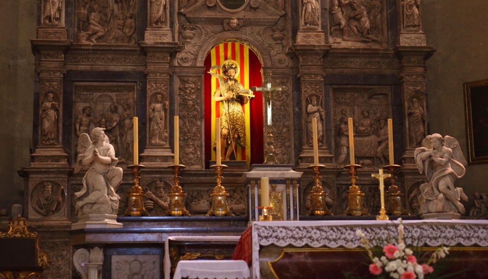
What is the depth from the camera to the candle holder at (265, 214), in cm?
919.5
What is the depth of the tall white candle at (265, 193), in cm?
916.4
